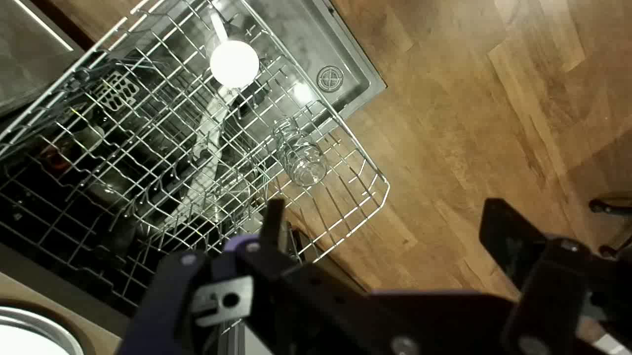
If I'm looking through this camera, how far away is the plate at (29, 339)? No need to be exact. Don't use digits.
four hundred sixty millimetres
Which sits in front relative to the camera, the white mug at (234, 64) or the point at (613, 166)?
the white mug at (234, 64)
Would the point at (413, 314) be more than 53 millimetres from the camera in this shot? Write 1 for yes and 0 for no.
1
